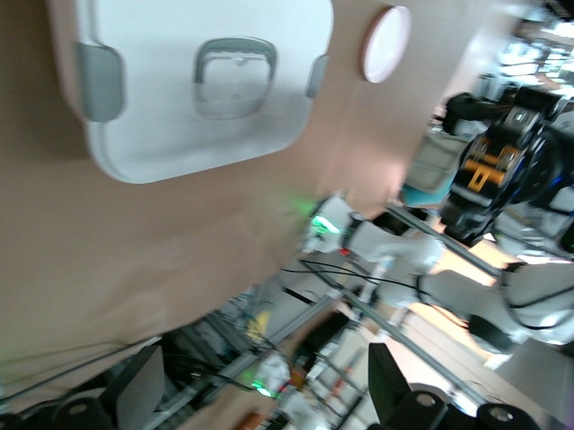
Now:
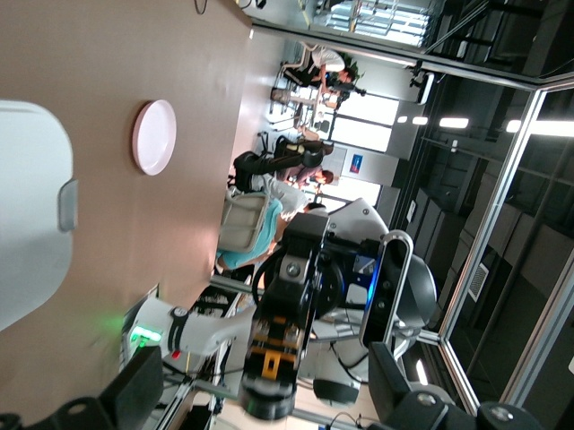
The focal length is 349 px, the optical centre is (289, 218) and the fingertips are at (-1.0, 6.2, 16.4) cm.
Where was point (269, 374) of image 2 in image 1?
[474, 187]
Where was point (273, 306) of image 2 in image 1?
[494, 133]
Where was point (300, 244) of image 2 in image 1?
[534, 100]
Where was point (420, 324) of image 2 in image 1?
out of view
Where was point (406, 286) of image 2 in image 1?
out of view
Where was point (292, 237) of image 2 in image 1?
[527, 94]
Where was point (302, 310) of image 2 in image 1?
[520, 148]
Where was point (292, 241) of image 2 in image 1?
[526, 97]
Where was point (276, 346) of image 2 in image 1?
[490, 162]
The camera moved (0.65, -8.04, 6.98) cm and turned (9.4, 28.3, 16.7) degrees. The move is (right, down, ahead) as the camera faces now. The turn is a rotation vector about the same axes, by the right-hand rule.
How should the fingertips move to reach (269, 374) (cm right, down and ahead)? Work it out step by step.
Match in image 1: (474, 187)
Lens distortion: small
Without the rotation = (474, 187) rotated by (-9.4, -28.3, -16.7) degrees = (282, 223)
Parallax in y = 223 − 374 = -151 px
Pixels from centre = 223 − 218 = 5 px
Depth = (focal length × move down − pixels from centre × move ahead) / parallax = (349 × (-8.04) − 5 × 6.98) / (-151) = (-2805.96 − 34.9) / (-151) = -2840.86 / (-151) = 18.8 cm
Right of the camera = (x − centre x) × depth / focal length = (269 − 289) × 18.8 / 349 = -1.1 cm
Down from the camera = (y − centre y) × depth / focal length = (374 − 218) × 18.8 / 349 = 8.4 cm
Offset = (right, down, depth) − fingertips = (-1.1, 8.4, 18.8) − (-1.0, 6.2, 16.4) = (-0.1, 2.2, 2.4) cm
If I closed now, would that point be between the fingertips? no
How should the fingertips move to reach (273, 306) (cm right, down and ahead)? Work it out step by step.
Match in image 1: (494, 133)
Lens distortion: small
Without the rotation = (494, 133) rotated by (-9.4, -28.3, -16.7) degrees = (282, 175)
Parallax in y = 175 − 306 = -131 px
Pixels from centre = 175 − 218 = -43 px
Depth = (focal length × move down − pixels from centre × move ahead) / parallax = (349 × (-8.04) − (-43) × 6.98) / (-131) = (-2805.96 − (-300.14)) / (-131) = -2505.82 / (-131) = 19.1 cm
Right of the camera = (x − centre x) × depth / focal length = (273 − 289) × 19.1 / 349 = -0.9 cm
Down from the camera = (y − centre y) × depth / focal length = (306 − 218) × 19.1 / 349 = 4.8 cm
Offset = (right, down, depth) − fingertips = (-0.9, 4.8, 19.1) − (-1.0, 6.2, 16.4) = (0.1, -1.4, 2.7) cm
If I closed now, would that point be between the fingertips? no
